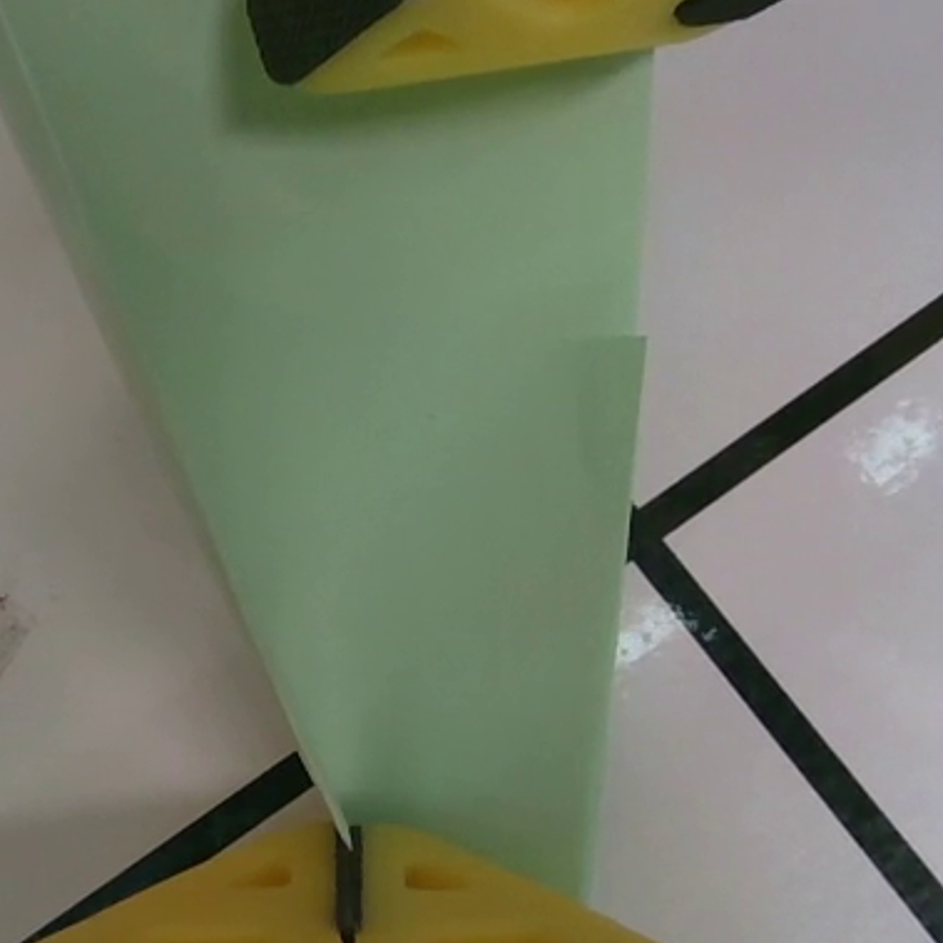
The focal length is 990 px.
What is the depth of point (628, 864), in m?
0.096
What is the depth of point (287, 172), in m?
0.113
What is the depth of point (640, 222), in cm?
11.2
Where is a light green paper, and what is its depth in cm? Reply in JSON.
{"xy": [366, 294], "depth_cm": 11.0}
